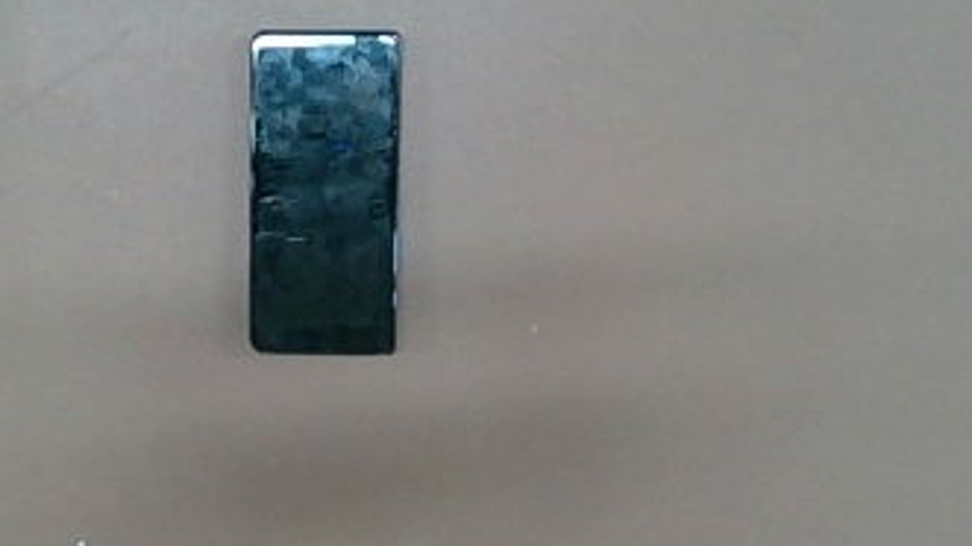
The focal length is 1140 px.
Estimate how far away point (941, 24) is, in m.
0.547
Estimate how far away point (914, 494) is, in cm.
58.4
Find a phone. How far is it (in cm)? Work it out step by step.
Position in the image: (321, 86)
Edge pixels: (325, 33), (325, 353)
Size in pixels = 353 - 33 = 320 px
Actual size ~ 15.5 cm
Depth = focal length * actual size / size in pixels = 1140 * 15.5 / 320 = 55.2 cm
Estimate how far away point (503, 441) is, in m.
0.579
